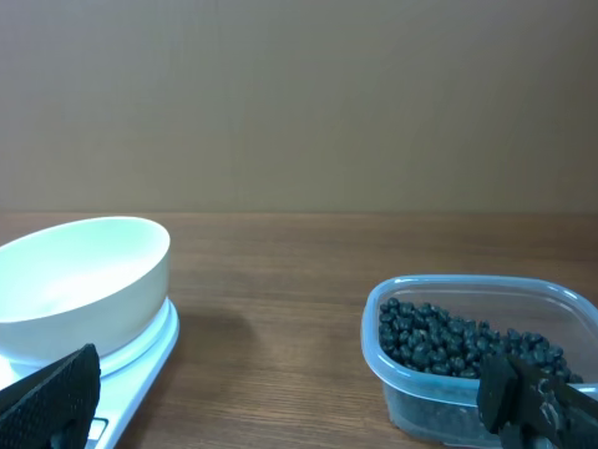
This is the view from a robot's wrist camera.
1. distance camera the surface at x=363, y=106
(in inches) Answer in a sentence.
The range from the camera to the surface at x=363, y=106 is 22.2 in.
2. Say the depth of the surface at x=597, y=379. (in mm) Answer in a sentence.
From the viewpoint of this photo, the surface at x=597, y=379 is 256 mm away.
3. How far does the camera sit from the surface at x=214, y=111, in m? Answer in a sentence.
The camera sees the surface at x=214, y=111 at a depth of 0.602 m.
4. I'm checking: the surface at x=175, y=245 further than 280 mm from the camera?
yes
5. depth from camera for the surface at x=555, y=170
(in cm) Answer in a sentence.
From the viewpoint of this photo, the surface at x=555, y=170 is 55.6 cm away.
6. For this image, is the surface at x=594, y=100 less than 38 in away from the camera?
yes
